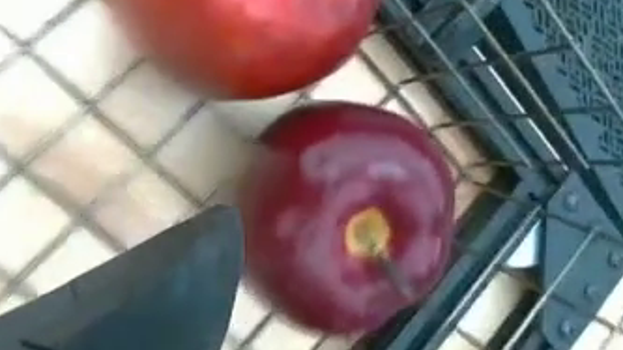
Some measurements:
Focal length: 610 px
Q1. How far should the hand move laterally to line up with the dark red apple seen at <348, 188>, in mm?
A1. 24mm left

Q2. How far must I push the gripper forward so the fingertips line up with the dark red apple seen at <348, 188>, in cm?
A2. approx. 4.6cm

